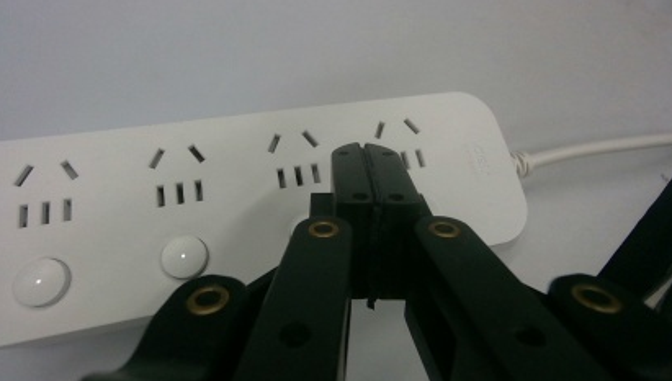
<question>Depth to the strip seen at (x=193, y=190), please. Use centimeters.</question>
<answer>12.4</answer>
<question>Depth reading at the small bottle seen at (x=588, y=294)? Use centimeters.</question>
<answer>small bottle not found</answer>
